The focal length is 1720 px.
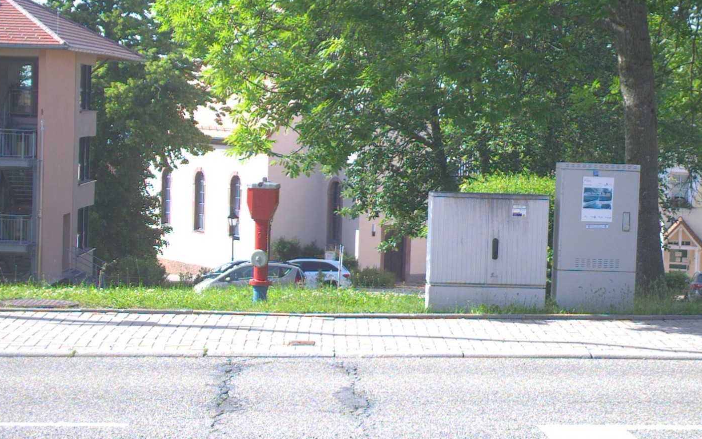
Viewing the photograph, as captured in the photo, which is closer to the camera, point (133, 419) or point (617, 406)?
point (133, 419)

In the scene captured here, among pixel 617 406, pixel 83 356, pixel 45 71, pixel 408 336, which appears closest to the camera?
pixel 617 406

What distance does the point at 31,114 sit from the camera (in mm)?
66536

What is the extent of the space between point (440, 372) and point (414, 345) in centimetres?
126

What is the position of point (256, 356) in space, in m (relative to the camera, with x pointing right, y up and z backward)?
(-0.73, -1.06, -13.33)

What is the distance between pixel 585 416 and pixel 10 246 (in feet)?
177

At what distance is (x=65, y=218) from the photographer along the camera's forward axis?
6442cm

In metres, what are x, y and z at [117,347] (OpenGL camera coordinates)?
(-1.87, -1.02, -13.80)

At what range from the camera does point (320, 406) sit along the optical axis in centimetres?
1087

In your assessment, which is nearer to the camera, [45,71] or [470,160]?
[470,160]

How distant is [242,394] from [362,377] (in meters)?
1.27

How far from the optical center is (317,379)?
1217 centimetres

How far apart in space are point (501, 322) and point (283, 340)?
7.67ft

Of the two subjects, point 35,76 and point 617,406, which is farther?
point 35,76

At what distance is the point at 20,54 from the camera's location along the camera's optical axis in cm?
6857

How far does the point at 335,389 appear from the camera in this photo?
38.2ft

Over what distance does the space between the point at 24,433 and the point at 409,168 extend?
18.8 m

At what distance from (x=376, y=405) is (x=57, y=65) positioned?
176ft

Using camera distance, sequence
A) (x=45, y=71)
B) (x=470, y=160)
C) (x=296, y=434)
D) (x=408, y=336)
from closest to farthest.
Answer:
1. (x=296, y=434)
2. (x=408, y=336)
3. (x=470, y=160)
4. (x=45, y=71)

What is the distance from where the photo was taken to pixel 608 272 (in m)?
16.1

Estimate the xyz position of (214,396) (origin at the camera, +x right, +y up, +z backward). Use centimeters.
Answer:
(-90, -115, -1130)

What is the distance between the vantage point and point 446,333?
1470 cm

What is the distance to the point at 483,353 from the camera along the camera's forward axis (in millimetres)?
13493
